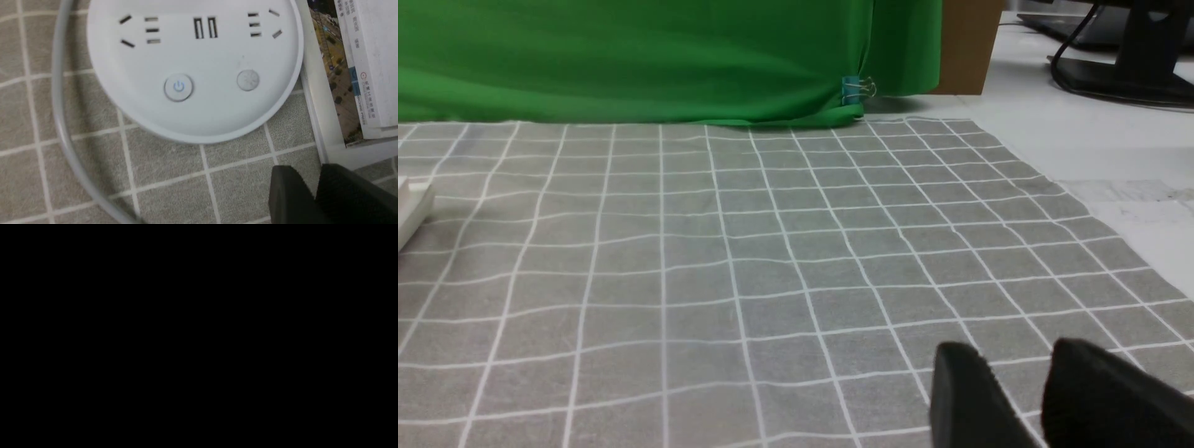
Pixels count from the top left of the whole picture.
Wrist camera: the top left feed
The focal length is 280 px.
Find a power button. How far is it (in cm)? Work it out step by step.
Location: (178, 87)
Edges: (164, 91), (192, 83)
Apparent size = √((192 − 164)² + (91 − 83)²) = 29 px
Real size ≈ 1.7 cm
Distance from the camera = focal length × real size ÷ apparent size = 280 × 1.7 ÷ 29 = 16.4 cm
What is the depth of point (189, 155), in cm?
18.6
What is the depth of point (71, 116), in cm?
17.4
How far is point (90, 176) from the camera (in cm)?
17.2
